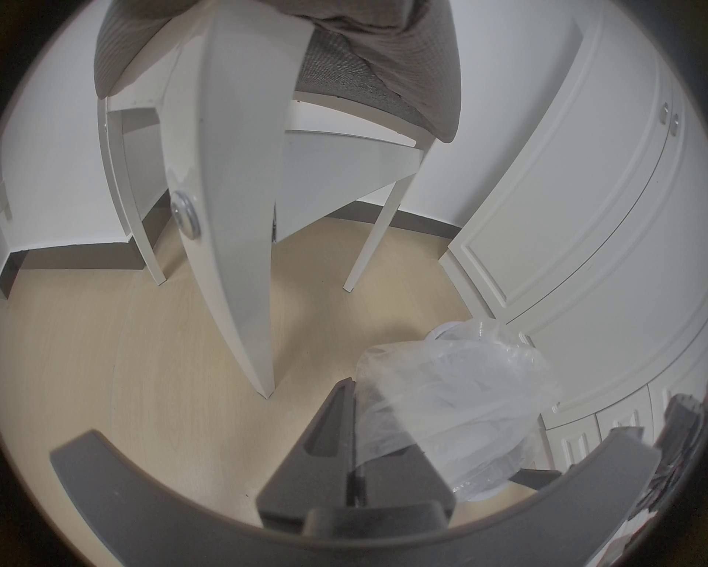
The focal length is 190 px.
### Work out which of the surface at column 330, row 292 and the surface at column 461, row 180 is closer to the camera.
The surface at column 330, row 292 sits closer.

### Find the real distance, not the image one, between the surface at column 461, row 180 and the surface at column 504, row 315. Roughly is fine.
Just about 614 mm.

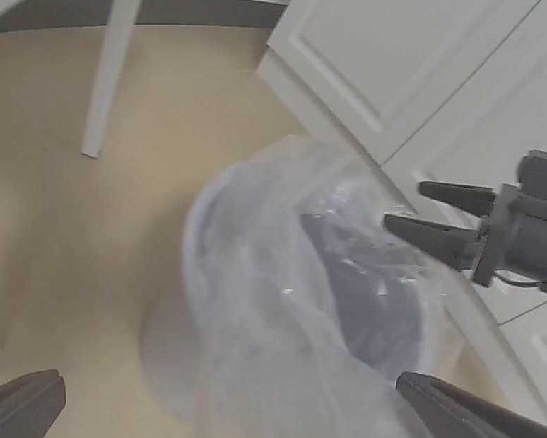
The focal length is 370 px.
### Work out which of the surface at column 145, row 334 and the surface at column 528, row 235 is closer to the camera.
The surface at column 528, row 235 sits closer.

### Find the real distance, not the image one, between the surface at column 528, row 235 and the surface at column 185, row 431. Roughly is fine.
Just about 390 mm.

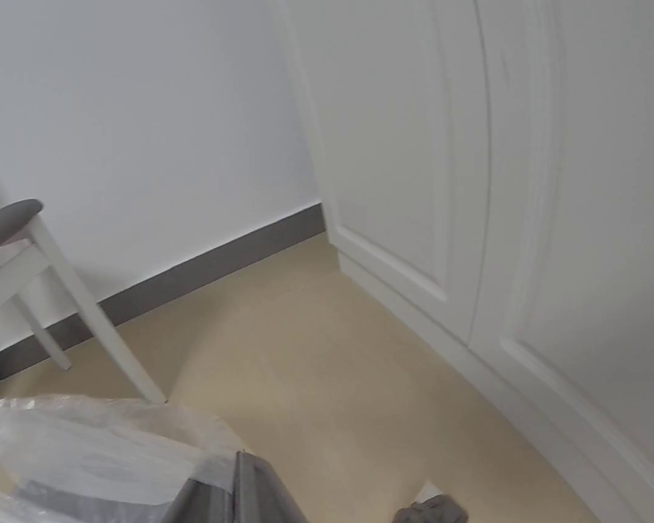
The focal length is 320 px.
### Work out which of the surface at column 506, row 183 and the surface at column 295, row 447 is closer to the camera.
The surface at column 506, row 183 sits closer.

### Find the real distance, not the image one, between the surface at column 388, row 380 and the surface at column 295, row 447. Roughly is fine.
Just about 189 mm.

